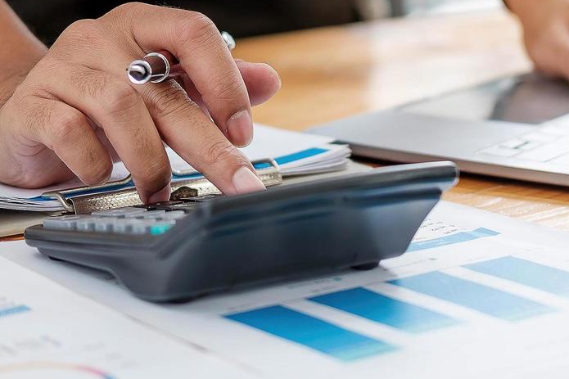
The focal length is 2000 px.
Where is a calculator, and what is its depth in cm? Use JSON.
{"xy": [252, 233], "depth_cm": 67.5}
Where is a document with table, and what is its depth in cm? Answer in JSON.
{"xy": [481, 328], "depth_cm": 67.1}
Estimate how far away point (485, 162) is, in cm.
86.3
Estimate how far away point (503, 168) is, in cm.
85.7
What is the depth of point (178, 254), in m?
0.671
